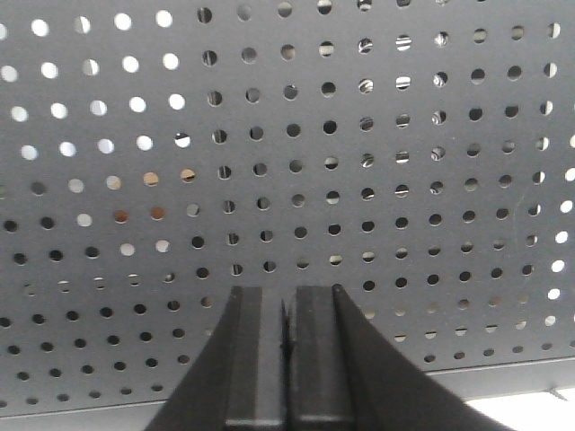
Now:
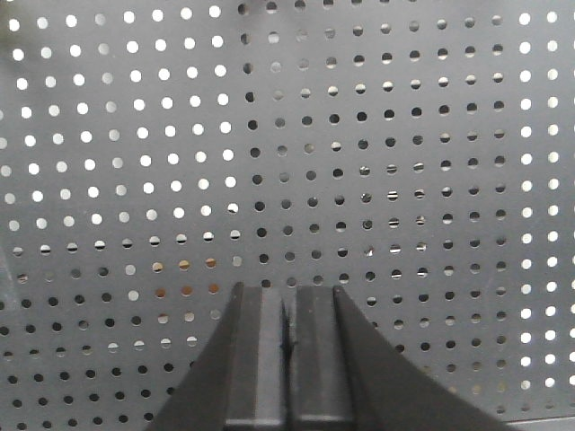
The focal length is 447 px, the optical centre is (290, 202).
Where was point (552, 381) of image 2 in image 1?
out of view
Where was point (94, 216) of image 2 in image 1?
out of view
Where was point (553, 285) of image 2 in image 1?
out of view
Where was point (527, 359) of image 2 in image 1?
[556, 291]
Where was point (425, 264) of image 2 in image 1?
[440, 178]
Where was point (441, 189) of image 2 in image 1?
[469, 74]
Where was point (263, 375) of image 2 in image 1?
on the gripper
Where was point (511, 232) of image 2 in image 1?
[556, 133]
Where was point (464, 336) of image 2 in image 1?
[483, 267]
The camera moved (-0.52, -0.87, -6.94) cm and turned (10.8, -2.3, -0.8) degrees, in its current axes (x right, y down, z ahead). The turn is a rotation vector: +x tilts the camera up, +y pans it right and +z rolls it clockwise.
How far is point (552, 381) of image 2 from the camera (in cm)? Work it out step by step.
Match in image 1: out of view, so can't triangulate
Depth by eye ≈ 28.1 cm
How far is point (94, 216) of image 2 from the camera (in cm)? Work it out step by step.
Match in image 1: out of view, so can't triangulate
Depth by eye ≈ 26.0 cm
